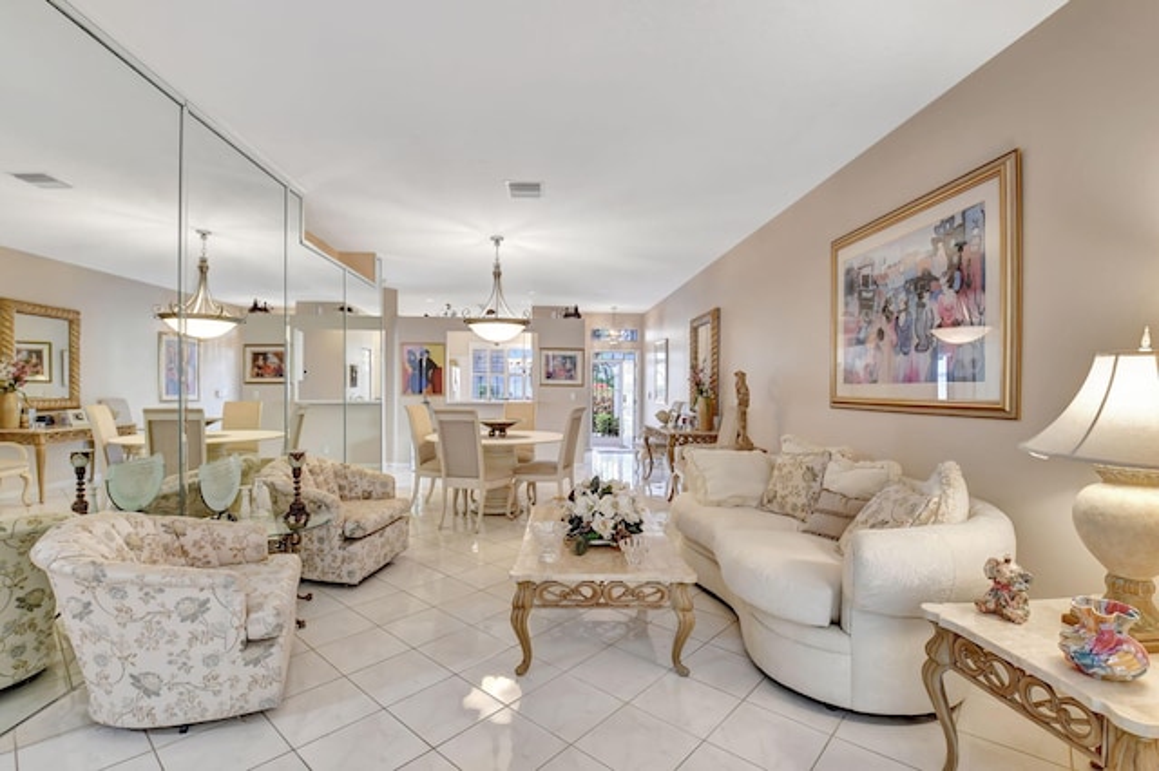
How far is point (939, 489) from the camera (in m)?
2.026
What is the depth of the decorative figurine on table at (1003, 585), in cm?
151.4
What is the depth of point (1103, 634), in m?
1.225
